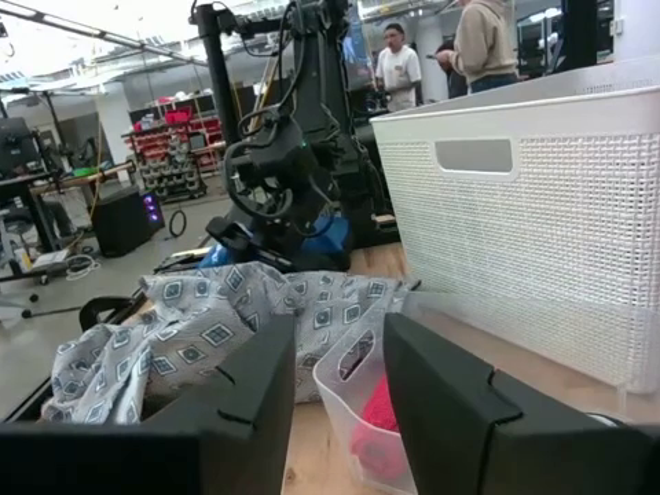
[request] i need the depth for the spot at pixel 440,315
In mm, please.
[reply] 444 mm
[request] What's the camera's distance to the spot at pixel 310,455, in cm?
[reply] 33.7 cm
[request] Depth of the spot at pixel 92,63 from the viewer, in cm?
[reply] 529.9 cm
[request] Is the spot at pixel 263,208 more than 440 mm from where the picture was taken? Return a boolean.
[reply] true
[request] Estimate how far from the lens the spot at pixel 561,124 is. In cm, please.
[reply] 29.6 cm
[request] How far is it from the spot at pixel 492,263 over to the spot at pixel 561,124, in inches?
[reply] 5.2 in
